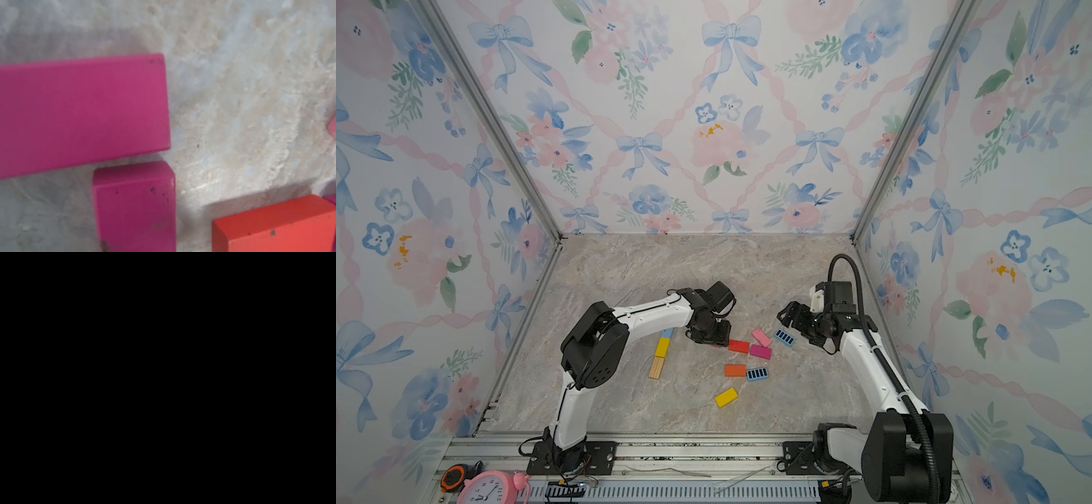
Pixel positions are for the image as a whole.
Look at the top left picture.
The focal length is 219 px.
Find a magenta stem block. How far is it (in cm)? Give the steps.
Position in the image: (134, 226)
Edges: (100, 249), (176, 239)
Size in pixels = √((176 − 100)² + (249 − 239)²) = 77 px
True size ≈ 2.8 cm
Depth = focal length × true size ÷ size in pixels = 219 × 2.8 ÷ 77 = 8.0 cm
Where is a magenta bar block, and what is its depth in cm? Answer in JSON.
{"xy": [46, 119], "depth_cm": 6.2}
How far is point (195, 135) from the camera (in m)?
0.091
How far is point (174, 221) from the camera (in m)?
0.082
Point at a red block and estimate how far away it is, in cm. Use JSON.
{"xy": [276, 236], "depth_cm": 9.8}
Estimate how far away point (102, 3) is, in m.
0.070
